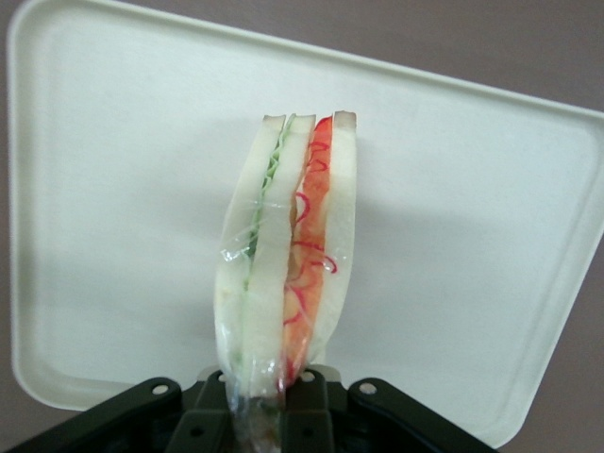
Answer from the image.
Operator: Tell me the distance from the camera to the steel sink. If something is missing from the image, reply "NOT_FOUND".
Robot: NOT_FOUND
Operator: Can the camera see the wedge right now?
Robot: Yep.
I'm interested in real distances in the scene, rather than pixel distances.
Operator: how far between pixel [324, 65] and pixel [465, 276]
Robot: About 17.4 centimetres, straight-line.
